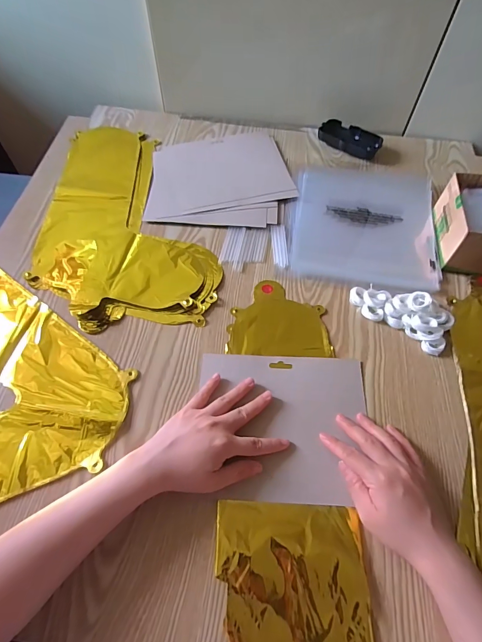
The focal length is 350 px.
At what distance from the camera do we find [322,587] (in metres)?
0.313

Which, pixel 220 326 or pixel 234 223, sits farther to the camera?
pixel 234 223

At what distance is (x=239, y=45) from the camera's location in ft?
2.066

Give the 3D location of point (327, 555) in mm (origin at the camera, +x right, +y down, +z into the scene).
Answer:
(82, 222, 326)

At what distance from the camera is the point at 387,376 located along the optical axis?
0.430 meters

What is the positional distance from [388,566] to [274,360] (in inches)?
9.21

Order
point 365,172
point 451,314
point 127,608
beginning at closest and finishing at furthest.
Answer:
point 127,608 < point 451,314 < point 365,172

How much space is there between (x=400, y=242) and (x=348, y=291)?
0.428 ft

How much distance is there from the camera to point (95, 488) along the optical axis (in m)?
0.306

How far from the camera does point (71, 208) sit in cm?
58.1

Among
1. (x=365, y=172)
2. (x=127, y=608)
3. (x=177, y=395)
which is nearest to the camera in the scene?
(x=127, y=608)

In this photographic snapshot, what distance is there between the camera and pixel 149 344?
1.469 feet

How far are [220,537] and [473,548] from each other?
24.3 cm

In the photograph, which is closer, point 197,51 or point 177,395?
point 177,395

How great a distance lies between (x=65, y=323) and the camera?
459 millimetres

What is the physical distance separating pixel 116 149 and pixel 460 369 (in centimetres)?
65.7

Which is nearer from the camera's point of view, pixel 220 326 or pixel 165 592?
pixel 165 592

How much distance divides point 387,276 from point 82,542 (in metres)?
0.483

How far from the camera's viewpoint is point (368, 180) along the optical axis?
616 millimetres

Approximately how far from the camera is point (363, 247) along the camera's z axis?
546mm

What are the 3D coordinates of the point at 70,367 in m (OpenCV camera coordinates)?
(-0.210, 0.058, 0.426)

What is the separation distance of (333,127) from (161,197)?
1.131 feet

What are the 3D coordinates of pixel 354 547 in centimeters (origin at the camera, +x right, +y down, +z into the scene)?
(10.7, 21.6, 33.0)
